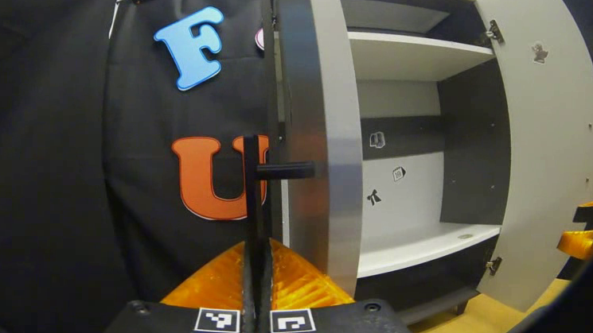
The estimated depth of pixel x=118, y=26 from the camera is 60.2 centimetres.
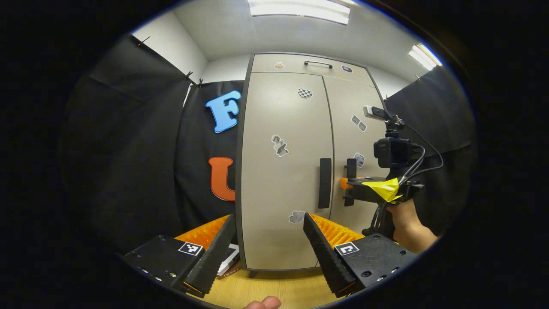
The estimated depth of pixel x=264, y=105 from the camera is 36.3 centimetres.
